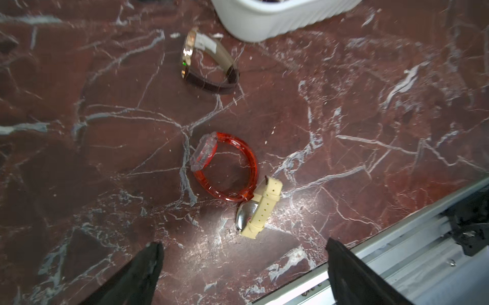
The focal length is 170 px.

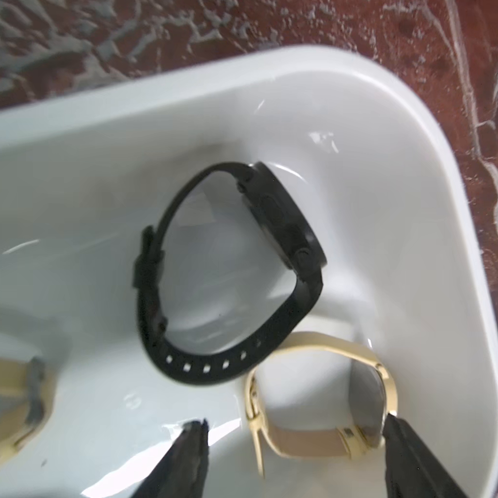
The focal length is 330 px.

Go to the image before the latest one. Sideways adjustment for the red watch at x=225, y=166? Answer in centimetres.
2.2 cm to the left
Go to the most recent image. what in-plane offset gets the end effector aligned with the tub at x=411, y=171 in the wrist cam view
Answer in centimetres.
3.9 cm to the right, 6.0 cm up
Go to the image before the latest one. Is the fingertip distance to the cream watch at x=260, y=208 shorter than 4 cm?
No
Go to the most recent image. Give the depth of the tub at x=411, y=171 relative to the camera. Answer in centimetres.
10.9 cm
